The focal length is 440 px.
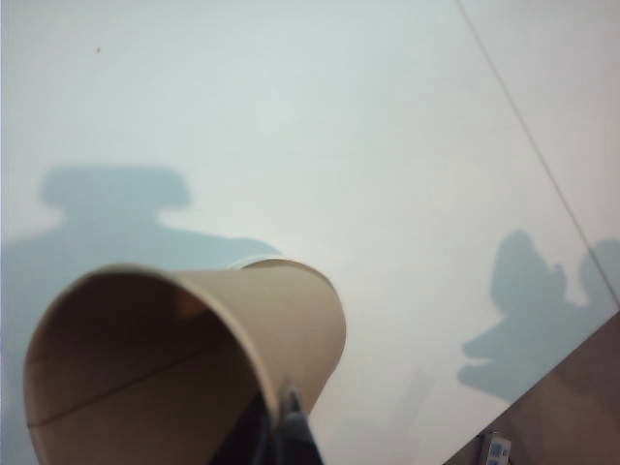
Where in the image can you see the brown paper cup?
[243,339]

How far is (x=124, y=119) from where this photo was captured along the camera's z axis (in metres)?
0.308

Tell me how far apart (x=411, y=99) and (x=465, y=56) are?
0.075 metres

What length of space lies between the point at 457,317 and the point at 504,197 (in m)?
0.119

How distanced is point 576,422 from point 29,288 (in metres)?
1.546

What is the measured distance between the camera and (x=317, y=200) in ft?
1.132

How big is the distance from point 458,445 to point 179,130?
0.329 metres

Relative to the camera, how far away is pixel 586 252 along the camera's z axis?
1.385ft

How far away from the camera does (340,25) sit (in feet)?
1.209

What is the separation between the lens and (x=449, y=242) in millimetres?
378

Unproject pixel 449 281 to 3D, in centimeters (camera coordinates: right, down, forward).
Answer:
(11.1, 4.0, 37.3)

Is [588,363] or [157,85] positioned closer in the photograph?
[157,85]

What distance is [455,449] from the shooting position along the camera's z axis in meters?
0.357

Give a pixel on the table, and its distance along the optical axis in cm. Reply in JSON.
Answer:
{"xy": [339, 127], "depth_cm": 35.8}

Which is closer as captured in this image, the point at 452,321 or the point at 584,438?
the point at 452,321

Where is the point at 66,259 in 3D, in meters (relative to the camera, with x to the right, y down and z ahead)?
(-0.164, 0.017, 0.287)

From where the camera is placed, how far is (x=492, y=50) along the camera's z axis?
0.416 metres

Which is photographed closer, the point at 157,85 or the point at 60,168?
the point at 60,168

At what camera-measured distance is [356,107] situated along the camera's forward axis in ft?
1.198
